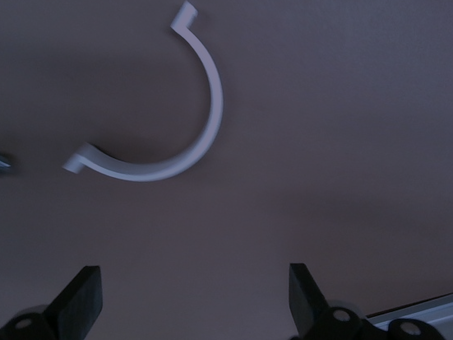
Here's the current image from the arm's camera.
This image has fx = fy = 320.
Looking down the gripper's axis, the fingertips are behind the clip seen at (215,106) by 145 millimeters.
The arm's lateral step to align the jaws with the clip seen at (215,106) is 9 millimeters right.
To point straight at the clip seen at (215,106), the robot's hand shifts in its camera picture up.
